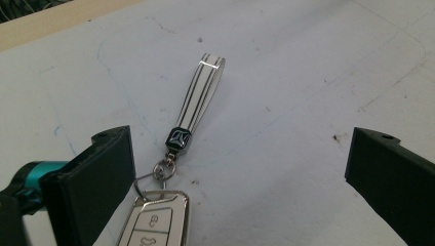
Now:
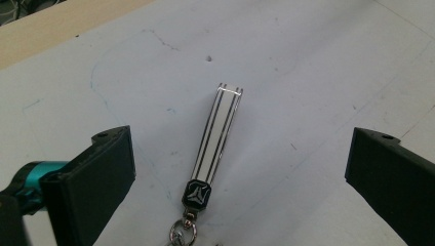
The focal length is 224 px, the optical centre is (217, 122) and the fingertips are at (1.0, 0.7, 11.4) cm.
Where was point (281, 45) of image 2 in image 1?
[264, 31]
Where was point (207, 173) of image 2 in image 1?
[189, 123]
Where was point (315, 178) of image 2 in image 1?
[285, 134]
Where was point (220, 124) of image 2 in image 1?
[200, 89]
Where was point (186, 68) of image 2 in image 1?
[179, 46]
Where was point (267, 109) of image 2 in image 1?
[246, 79]
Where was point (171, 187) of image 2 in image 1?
[158, 135]
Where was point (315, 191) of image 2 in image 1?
[285, 144]
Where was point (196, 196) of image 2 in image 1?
[177, 139]
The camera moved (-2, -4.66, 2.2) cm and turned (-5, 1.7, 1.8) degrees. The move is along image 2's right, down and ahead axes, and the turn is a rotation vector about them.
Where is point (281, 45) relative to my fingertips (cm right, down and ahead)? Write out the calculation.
Match in image 1: (264, 31)
Lens distortion: small
Corrected for the turn = (264, 31) rotated by (5, -1.7, -1.8) degrees = (256, 7)
Parallax in y = 7 - 45 = -38 px
Pixels from centre = 7 - 122 = -115 px
Depth = (focal length * move down - pixels from centre * move ahead) / parallax = (224 * (-4.66) - (-115) * 2.2) / (-38) = (-1043.84 - (-253)) / (-38) = -790.84 / (-38) = 20.8 cm
Right of the camera = (x - centre x) * depth / focal length = (281 - 217) * 20.8 / 224 = 5.9 cm
Down from the camera = (y - centre y) * depth / focal length = (45 - 122) * 20.8 / 224 = -7.2 cm
Offset = (right, down, depth) - fingertips = (5.9, -7.2, 20.8) - (1.0, 0.7, 11.4) = (4.9, -7.9, 9.4) cm
Between the fingers? no
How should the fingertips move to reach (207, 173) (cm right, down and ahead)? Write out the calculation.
Match in image 1: (189, 123)
Lens distortion: small
Corrected for the turn = (189, 123) rotated by (5, -1.7, -1.8) degrees = (182, 104)
Parallax in y = 104 - 173 = -69 px
Pixels from centre = 104 - 122 = -18 px
Depth = (focal length * move down - pixels from centre * move ahead) / parallax = (224 * (-4.66) - (-18) * 2.2) / (-69) = (-1043.84 - (-39.6)) / (-69) = -1004.24 / (-69) = 14.6 cm
Right of the camera = (x - centre x) * depth / focal length = (207 - 217) * 14.6 / 224 = -0.7 cm
Down from the camera = (y - centre y) * depth / focal length = (173 - 122) * 14.6 / 224 = 3.3 cm
Offset = (right, down, depth) - fingertips = (-0.7, 3.3, 14.6) - (1.0, 0.7, 11.4) = (-1.7, 2.6, 3.2) cm
Between the fingers? no
